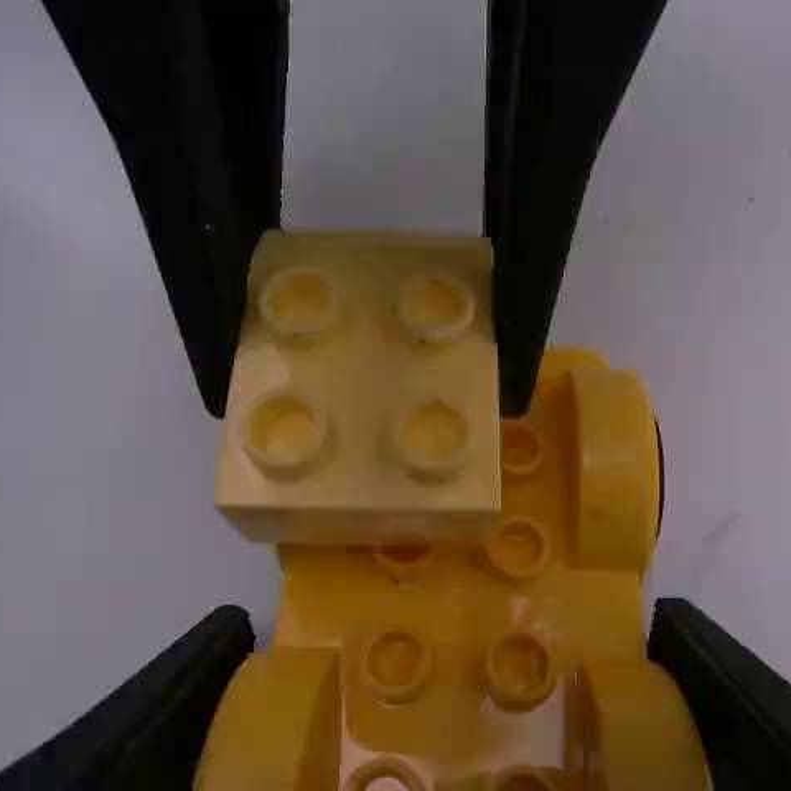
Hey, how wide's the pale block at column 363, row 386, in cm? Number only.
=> 3.1
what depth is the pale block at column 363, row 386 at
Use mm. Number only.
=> 77
